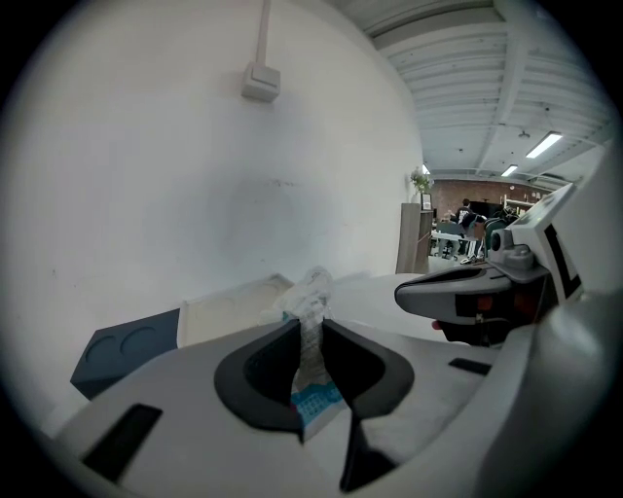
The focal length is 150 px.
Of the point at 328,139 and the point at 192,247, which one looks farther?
the point at 328,139

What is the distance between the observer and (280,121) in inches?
12.01

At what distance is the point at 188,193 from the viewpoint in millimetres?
224

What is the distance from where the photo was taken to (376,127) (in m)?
0.590

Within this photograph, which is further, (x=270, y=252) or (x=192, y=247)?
(x=270, y=252)

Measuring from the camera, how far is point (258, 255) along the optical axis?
0.344 m

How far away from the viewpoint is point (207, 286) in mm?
277

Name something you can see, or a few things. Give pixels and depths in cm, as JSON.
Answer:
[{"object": "box", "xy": [230, 309], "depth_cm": 25.3}, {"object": "packet", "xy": [313, 296], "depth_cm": 11.4}]

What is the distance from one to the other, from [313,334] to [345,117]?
67.7cm

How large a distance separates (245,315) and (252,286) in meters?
0.102

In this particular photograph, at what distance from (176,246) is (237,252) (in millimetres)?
126

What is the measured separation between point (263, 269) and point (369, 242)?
0.522m

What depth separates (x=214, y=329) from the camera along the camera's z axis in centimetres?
20.2

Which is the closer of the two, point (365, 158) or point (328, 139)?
point (328, 139)

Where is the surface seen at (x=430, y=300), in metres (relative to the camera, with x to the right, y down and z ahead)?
(0.098, 0.041, 0.097)

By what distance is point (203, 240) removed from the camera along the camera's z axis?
0.260m

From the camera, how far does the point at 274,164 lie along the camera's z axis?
0.326 metres

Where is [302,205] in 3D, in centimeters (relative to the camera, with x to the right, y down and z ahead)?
(-2.5, -12.3, 40.0)
